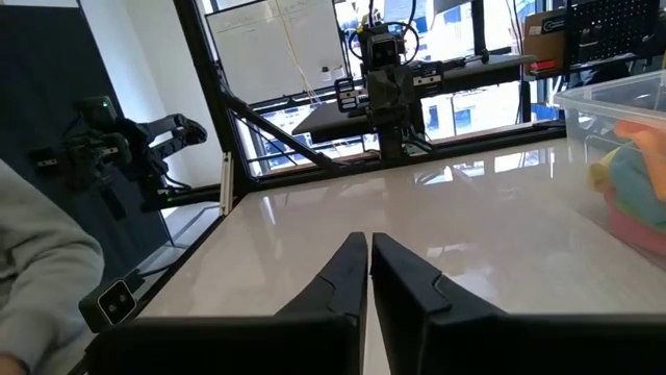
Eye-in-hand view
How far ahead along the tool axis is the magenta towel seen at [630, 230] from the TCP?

The gripper's remaining advance to be level with the magenta towel seen at [630, 230] is 21.2 centimetres.

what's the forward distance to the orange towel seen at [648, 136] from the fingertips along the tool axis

The orange towel seen at [648, 136] lies ahead of the gripper tips, along the gripper axis, by 19.5 centimetres.

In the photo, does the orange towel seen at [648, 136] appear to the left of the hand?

No

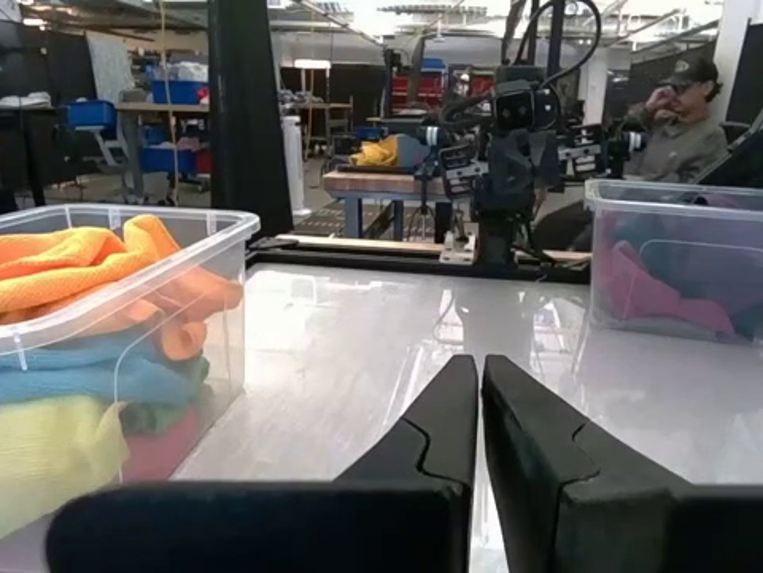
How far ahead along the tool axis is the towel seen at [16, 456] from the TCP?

The gripper's remaining advance to be level with the towel seen at [16, 456] is 12.1 centimetres.

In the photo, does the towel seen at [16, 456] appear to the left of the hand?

Yes

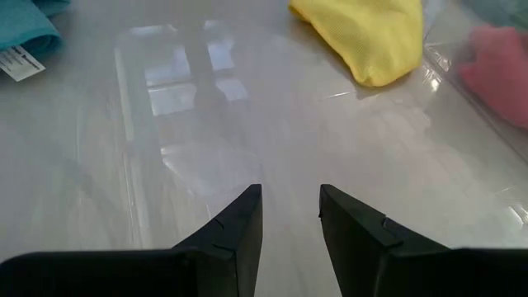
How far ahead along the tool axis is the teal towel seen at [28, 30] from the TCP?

The gripper's remaining advance to be level with the teal towel seen at [28, 30] is 11.4 centimetres.

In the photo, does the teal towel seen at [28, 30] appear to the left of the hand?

Yes

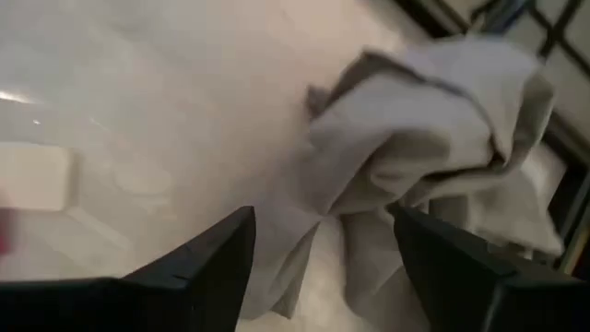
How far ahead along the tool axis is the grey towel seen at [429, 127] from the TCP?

The gripper's remaining advance to be level with the grey towel is 2.8 centimetres.

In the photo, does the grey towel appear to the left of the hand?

No

